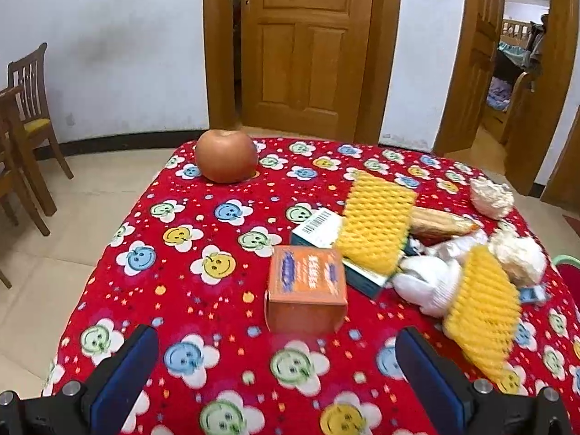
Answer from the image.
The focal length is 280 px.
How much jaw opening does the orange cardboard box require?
4.8 cm.
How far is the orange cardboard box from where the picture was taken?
17.2 cm.
